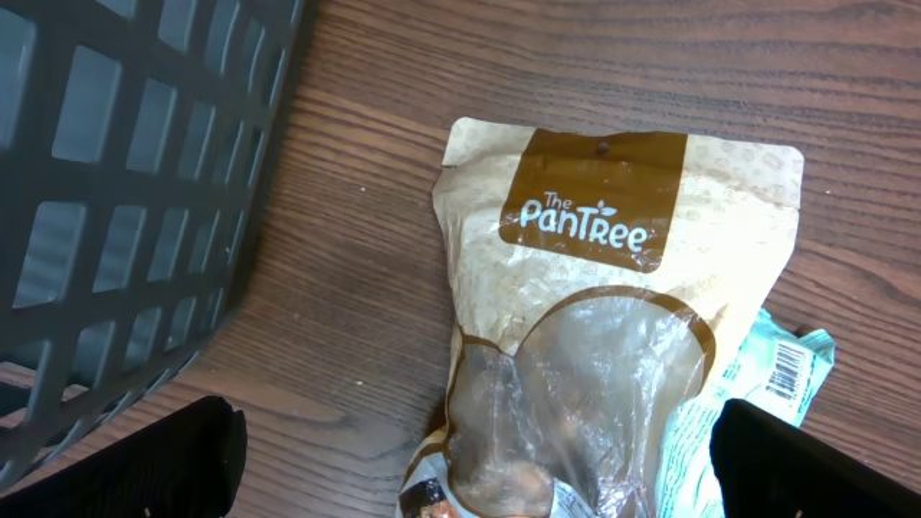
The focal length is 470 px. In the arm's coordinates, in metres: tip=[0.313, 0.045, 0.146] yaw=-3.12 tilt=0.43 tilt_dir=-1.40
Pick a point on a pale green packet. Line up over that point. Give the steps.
Pale green packet: pixel (785, 367)
Where the gripper would land: (476, 329)
Error right in the picture ≈ 0.143 m
Error up in the picture ≈ -0.018 m
Picture right, in the arm's axes = (cos(yaw), sin(yaw)) = (cos(-3.12), sin(-3.12)) = (-1.000, -0.022)
Picture up, in the arm's axes = (-sin(yaw), cos(yaw)) = (0.022, -1.000)
Move = error right × picture right + error up × picture up = 0.143 × (-1.000, -0.022) + (-0.018) × (0.022, -1.000) = (-0.143, 0.015) m
New position = tip + move = (0.313, 0.045) + (-0.143, 0.015) = (0.170, 0.060) m
Distance to move = √((-0.143)² + 0.015²) = 0.144 m
Lined up already (within 0.02 m)? 0.144 ≥ 0.02, so no
